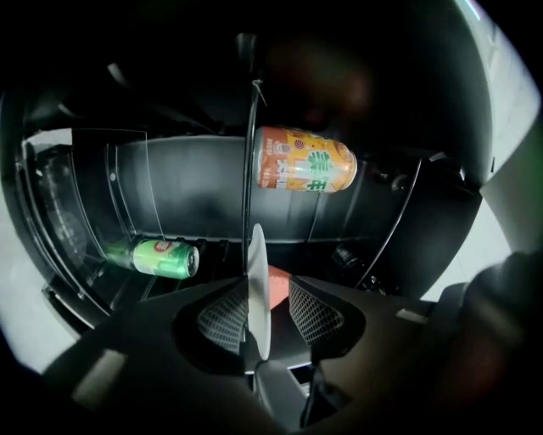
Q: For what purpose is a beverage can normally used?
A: Holding a drink
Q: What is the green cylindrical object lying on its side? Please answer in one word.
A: Can
Q: Please compare the orange can seen at (305, 161) and the green can seen at (165, 259) and say which is nearer to the camera.
A: The orange can
Q: Which one's further back, the spot at (193, 139) or the spot at (335, 169)?
A: The spot at (193, 139)
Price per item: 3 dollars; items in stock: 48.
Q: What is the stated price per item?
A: 3 dollars
Q: please estimate depth for the spot at (312, 281)
A: Roughly 8.3cm
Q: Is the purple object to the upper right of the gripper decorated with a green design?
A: The object with the green design is orange, not purple.
